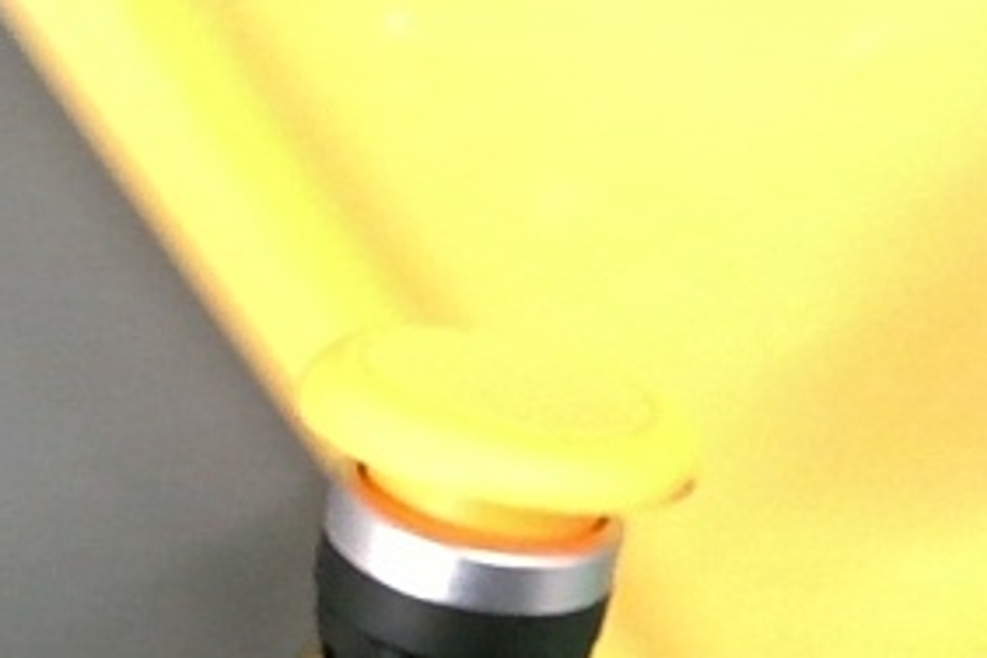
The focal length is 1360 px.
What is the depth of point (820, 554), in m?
0.311
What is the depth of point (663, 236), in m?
0.288
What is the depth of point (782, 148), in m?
0.284
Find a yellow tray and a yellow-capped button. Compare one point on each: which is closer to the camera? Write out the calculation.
Yellow tray: at (967, 15), depth ≈ 27.8 cm
Yellow-capped button: at (505, 435), depth ≈ 12.2 cm
Comparison: 12.2 < 27.8
Closer: yellow-capped button
